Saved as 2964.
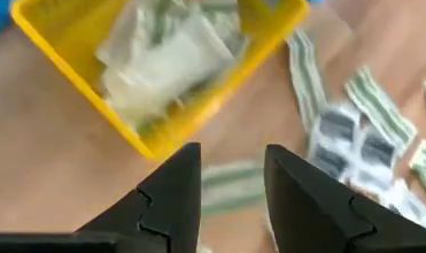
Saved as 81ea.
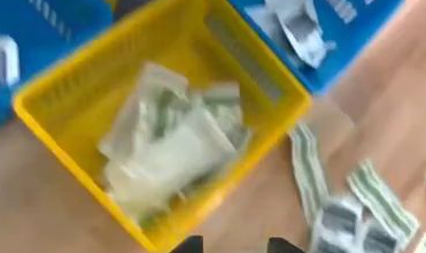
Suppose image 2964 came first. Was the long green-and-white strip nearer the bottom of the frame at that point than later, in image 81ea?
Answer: No.
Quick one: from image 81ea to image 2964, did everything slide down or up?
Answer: Up.
